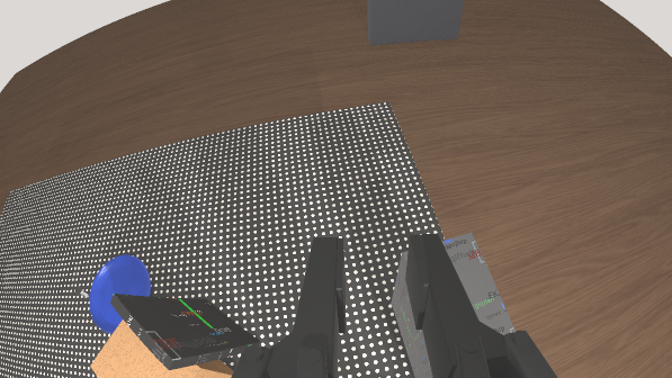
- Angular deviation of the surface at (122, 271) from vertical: 88 degrees
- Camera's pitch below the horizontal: 54 degrees
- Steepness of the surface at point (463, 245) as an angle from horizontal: 0 degrees
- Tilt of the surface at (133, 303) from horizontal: 69 degrees
